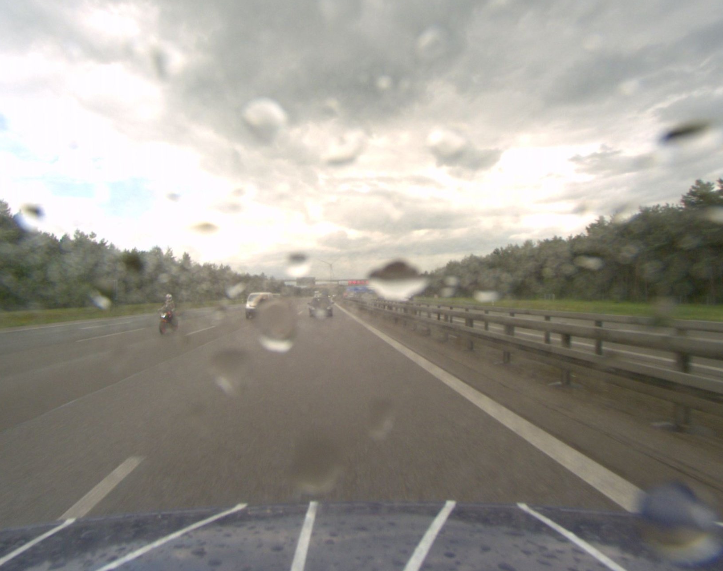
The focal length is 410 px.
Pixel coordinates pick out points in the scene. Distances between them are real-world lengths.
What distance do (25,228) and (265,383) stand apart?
69.1 metres

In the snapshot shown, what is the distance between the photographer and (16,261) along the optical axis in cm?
4159

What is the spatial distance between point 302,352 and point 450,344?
454 centimetres

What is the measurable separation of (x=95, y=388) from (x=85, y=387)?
0.21m

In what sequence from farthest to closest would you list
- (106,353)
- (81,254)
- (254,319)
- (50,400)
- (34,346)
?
(81,254) > (254,319) > (34,346) > (106,353) > (50,400)

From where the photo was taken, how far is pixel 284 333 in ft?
55.4

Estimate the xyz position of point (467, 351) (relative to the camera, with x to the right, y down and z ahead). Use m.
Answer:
(2.72, 1.82, 11.35)

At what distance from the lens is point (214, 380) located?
7.67 m

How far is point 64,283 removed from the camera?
45263mm

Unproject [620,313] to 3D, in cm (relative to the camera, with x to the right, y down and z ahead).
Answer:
(2534, 295, 4406)

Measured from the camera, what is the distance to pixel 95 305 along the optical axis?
4583 centimetres

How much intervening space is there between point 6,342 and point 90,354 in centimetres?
767

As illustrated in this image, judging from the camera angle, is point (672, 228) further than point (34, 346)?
Yes

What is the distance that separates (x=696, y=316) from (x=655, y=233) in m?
22.5

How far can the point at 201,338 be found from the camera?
619 inches

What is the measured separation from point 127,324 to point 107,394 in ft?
68.3

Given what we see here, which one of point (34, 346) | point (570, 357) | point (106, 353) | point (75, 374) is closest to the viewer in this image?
point (75, 374)

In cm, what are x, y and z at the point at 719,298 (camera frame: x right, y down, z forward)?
(4476, 188, 5776)

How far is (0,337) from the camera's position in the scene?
17.1 meters

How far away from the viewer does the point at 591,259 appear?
7541cm

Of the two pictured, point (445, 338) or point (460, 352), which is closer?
point (460, 352)

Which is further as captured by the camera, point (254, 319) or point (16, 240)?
point (16, 240)

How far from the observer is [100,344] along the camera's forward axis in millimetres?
14059
